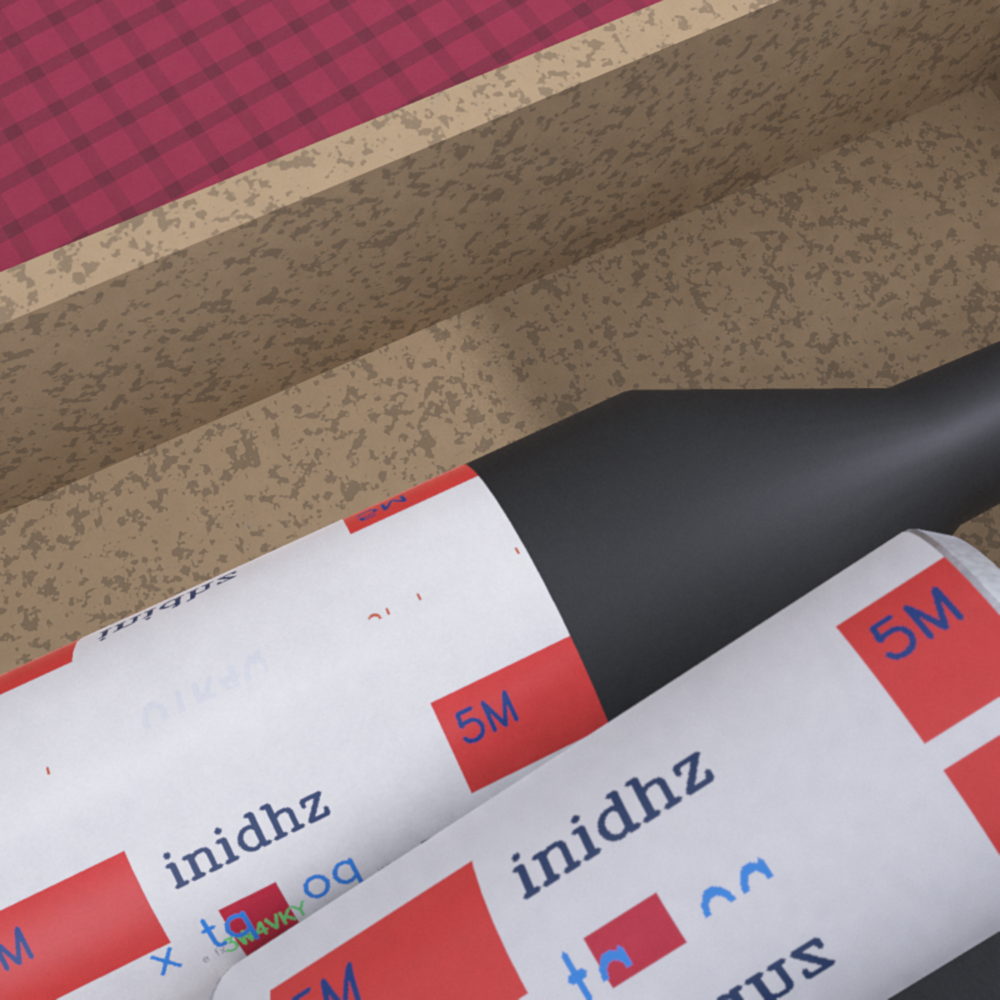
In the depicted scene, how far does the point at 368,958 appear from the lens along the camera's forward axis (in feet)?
0.561

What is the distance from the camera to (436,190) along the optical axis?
25.6 cm

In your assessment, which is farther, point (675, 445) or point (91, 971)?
point (675, 445)

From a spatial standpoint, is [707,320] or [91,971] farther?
[707,320]

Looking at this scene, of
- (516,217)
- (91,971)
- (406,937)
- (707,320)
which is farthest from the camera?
(707,320)

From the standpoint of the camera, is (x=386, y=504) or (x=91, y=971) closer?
(x=91, y=971)

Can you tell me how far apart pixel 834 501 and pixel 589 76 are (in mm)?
98

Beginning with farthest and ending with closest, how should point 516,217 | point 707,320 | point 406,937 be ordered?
point 707,320 → point 516,217 → point 406,937

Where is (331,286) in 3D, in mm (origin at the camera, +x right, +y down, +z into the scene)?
(-37, -47, 271)

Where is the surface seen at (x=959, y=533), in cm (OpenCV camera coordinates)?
(10.8, 0.8, 28.9)

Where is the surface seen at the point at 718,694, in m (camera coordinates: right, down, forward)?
(0.030, 0.027, 0.171)

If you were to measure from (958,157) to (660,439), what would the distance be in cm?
15.9

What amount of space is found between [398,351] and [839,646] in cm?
16.8

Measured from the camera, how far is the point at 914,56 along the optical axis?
0.299 metres

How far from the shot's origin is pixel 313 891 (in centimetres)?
20.2

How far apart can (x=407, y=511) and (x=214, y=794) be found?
60 millimetres

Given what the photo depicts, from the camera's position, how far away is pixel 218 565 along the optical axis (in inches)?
11.37

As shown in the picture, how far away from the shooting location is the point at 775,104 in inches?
11.38

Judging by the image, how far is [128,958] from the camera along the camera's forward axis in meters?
0.196

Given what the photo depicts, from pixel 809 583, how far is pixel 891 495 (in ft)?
0.090

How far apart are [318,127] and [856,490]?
7.31 inches

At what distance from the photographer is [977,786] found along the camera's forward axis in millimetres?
154

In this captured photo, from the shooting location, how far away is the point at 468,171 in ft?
0.838
